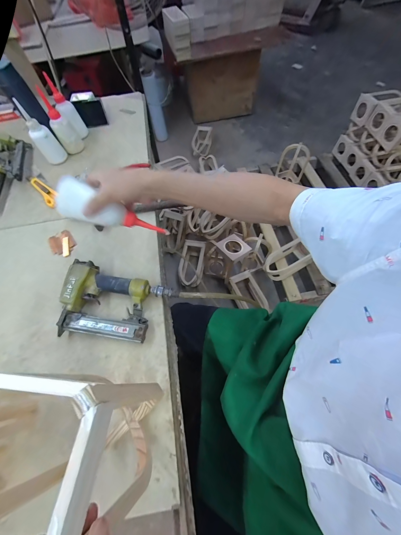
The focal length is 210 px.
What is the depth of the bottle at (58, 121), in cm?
61.9
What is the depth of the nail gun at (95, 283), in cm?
42.2
